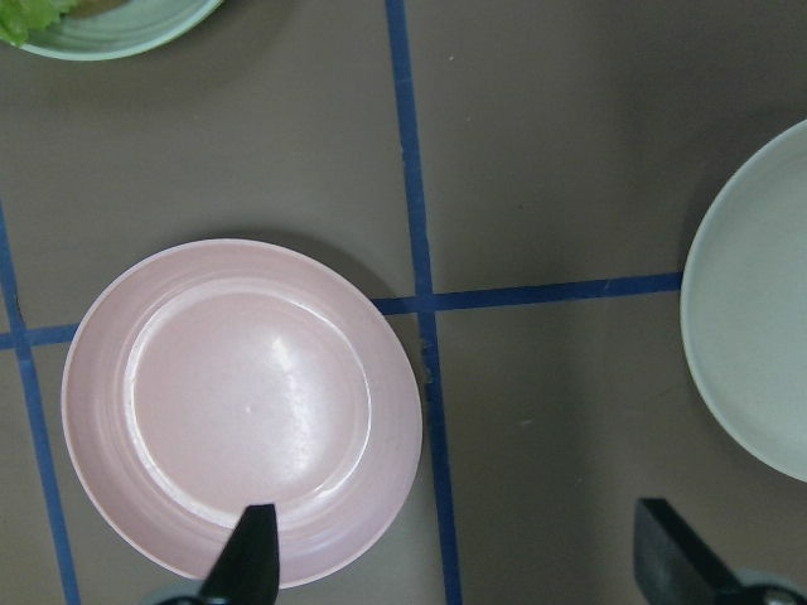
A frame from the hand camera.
Distance from the fingertips to the pale pink plate seen at (236, 378): 21.3 centimetres.
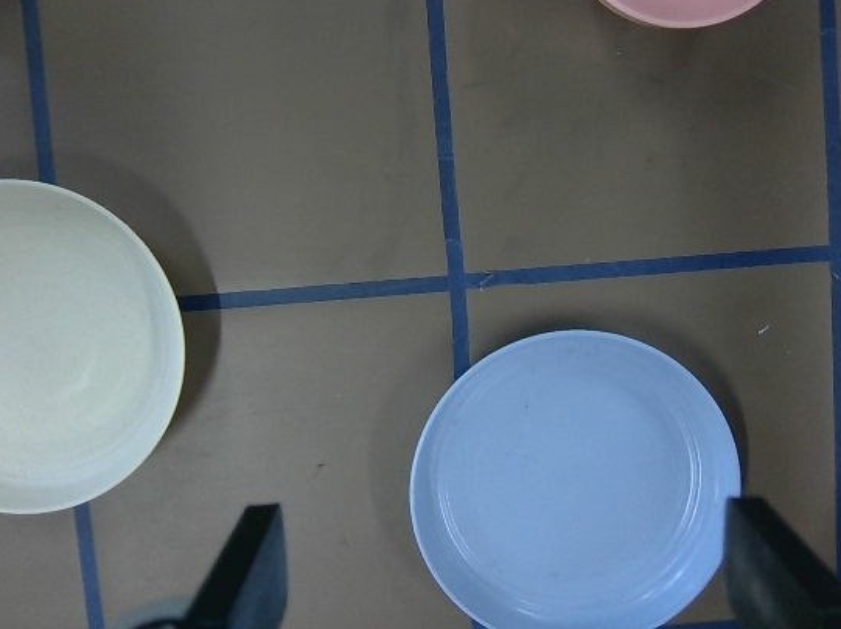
Distance from the fingertips to the light blue plate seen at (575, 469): 31.8 centimetres.
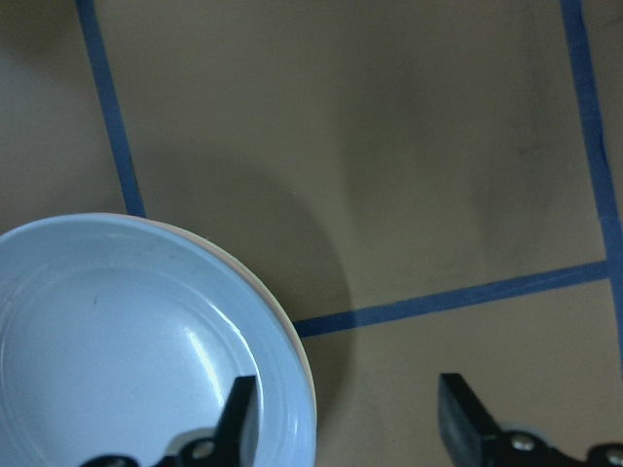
Distance from the fingertips to the light blue plate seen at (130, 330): 14.4 centimetres.
